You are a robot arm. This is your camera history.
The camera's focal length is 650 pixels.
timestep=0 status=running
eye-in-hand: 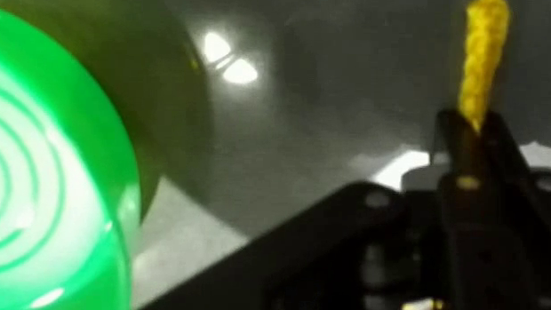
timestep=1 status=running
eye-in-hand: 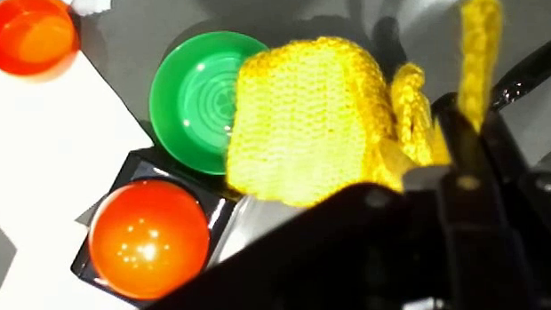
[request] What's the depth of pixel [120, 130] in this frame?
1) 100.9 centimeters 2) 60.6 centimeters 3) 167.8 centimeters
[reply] 2
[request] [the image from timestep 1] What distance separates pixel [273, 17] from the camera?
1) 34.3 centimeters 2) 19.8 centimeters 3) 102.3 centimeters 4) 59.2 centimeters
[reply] 4
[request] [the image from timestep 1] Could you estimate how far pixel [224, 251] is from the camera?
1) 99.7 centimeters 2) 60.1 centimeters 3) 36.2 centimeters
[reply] 2
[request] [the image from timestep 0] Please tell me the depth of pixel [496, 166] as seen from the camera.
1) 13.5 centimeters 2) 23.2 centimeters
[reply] 1
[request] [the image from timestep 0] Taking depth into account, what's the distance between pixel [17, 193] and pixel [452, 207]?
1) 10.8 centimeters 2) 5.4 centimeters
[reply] 1
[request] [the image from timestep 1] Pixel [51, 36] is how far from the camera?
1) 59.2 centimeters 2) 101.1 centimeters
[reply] 1
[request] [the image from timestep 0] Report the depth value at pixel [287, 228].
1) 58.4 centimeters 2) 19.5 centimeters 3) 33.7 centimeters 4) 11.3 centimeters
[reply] 4
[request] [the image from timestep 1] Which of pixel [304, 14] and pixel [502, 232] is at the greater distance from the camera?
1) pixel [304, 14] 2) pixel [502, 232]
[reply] 1
